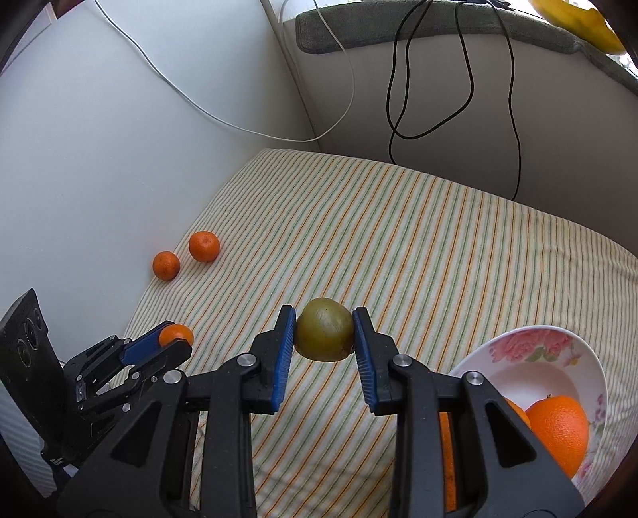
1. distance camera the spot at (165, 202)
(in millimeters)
Roughly 282mm
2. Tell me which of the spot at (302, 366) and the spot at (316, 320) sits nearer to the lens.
The spot at (316, 320)
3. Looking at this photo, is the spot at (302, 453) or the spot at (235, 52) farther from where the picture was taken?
The spot at (235, 52)
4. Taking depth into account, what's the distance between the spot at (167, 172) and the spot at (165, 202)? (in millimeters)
Roughly 41mm
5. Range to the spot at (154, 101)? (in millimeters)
Roughly 212mm
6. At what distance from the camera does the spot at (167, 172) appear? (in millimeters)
Roughly 270mm
